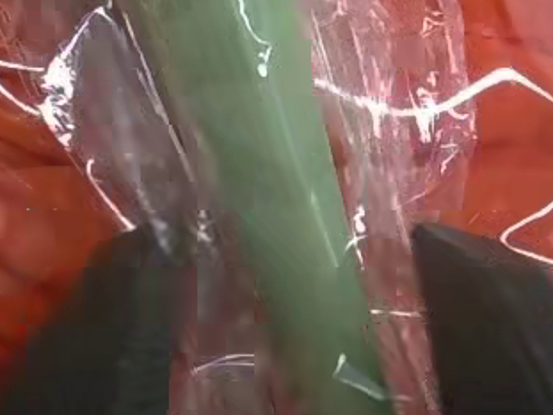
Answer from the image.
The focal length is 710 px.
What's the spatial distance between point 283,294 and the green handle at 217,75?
31mm.
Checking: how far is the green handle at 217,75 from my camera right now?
92mm.
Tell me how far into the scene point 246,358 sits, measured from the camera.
99mm.
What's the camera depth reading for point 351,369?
98mm.
